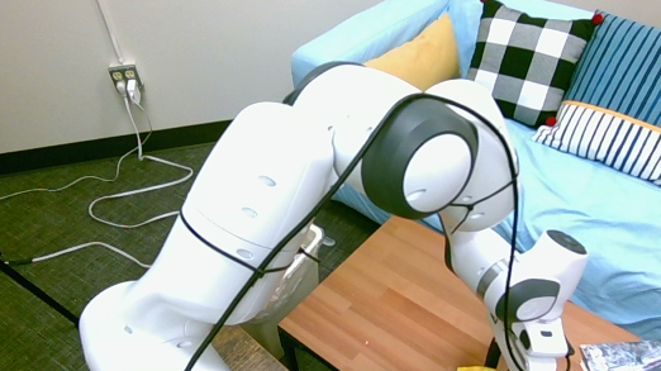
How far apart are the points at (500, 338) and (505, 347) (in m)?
0.025
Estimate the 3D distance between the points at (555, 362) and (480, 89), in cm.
49.4
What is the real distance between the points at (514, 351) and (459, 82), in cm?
51.8
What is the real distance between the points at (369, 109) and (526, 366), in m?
0.569
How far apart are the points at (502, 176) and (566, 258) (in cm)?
28.8
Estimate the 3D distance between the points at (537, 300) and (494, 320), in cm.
22.9
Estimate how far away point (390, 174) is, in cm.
38.9
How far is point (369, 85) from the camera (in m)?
0.437
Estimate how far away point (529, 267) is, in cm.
72.1
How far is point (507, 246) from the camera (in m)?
0.769
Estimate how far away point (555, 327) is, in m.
0.803
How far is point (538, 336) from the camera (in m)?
0.786
